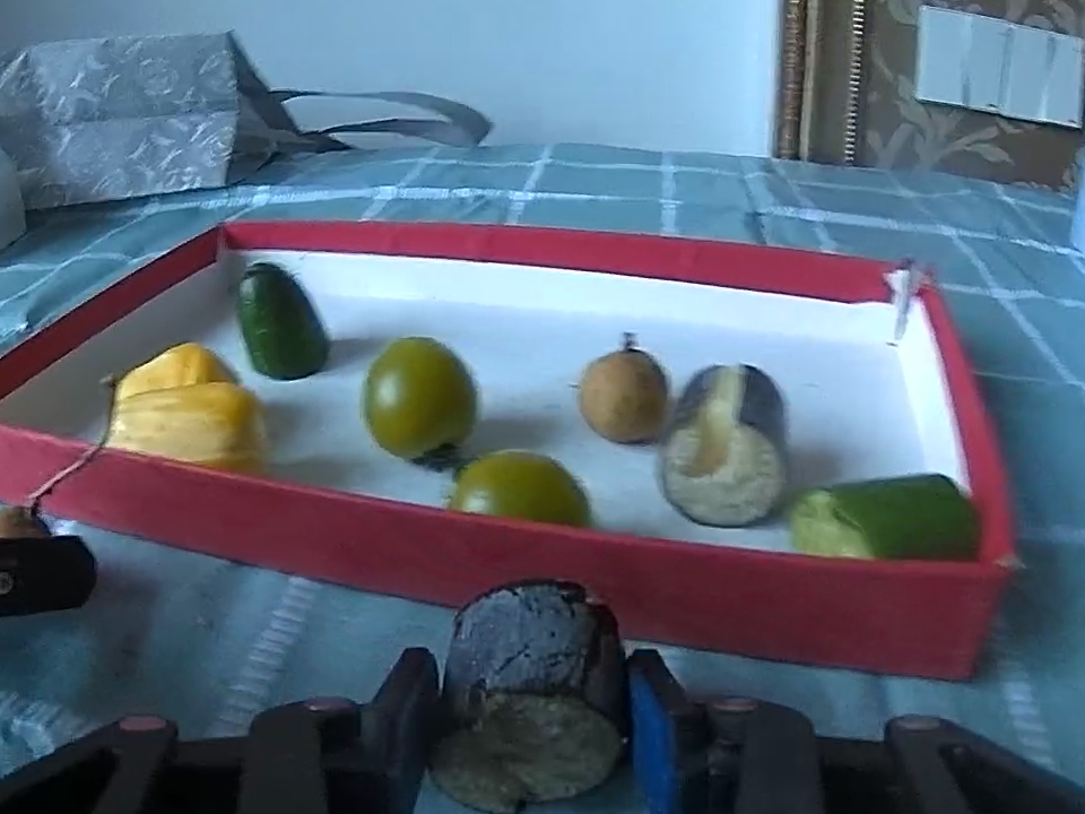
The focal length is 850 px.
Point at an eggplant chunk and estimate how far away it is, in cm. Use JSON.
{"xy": [727, 433], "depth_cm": 21.5}
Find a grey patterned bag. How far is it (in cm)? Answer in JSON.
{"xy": [93, 117], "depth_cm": 53.1}
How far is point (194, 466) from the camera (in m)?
0.199
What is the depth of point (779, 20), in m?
0.635
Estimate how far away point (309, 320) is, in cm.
29.9
